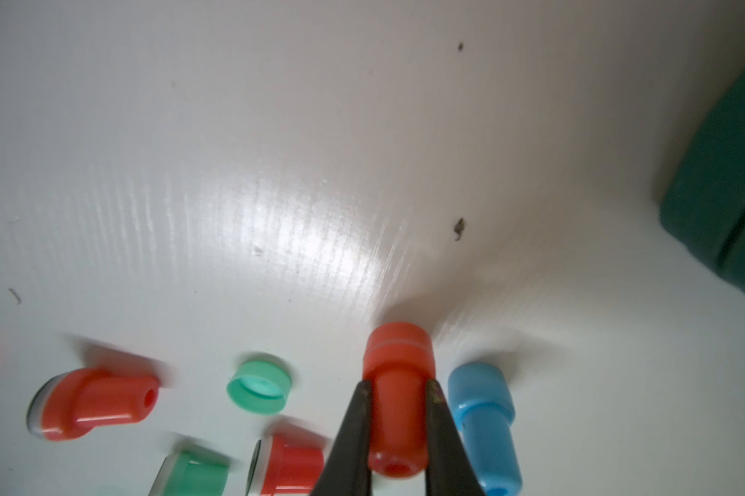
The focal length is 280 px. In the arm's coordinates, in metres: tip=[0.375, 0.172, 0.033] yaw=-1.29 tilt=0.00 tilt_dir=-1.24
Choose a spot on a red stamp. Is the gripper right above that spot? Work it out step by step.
Red stamp: at (398, 349)
Going straight down, the gripper lands at: (400, 401)
Error right in the image: about -0.001 m
Error up in the image: about 0.015 m
Image right, in the arm's axes = (cos(yaw), sin(yaw)) = (cos(-1.29), sin(-1.29)) = (0.277, -0.961)
Image up, in the arm's axes = (-sin(yaw), cos(yaw)) = (0.961, 0.277)
Move = error right * image right + error up * image up = -0.001 * (0.277, -0.961) + 0.015 * (0.961, 0.277) = (0.014, 0.005) m
New position = tip + move = (0.375, 0.172) + (0.014, 0.005) = (0.389, 0.177) m
Length of the move = sqrt(0.014^2 + 0.005^2) = 0.015 m
Lined up (within 0.02 m)? 0.015 < 0.02, so yes
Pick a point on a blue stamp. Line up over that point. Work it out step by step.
Blue stamp: at (480, 399)
Going straight down, the gripper lands at: (400, 401)
Error right in the image: about 0.032 m
Error up in the image: about -0.013 m
Image right, in the arm's axes = (cos(yaw), sin(yaw)) = (cos(-1.29), sin(-1.29)) = (0.277, -0.961)
Image up, in the arm's axes = (-sin(yaw), cos(yaw)) = (0.961, 0.277)
Move = error right * image right + error up * image up = 0.032 * (0.277, -0.961) + (-0.013) * (0.961, 0.277) = (-0.004, -0.034) m
New position = tip + move = (0.375, 0.172) + (-0.004, -0.034) = (0.371, 0.138) m
Length of the move = sqrt((-0.004)^2 + (-0.034)^2) = 0.034 m
Lined up before moving (within 0.02 m)? 0.034 >= 0.02, so no
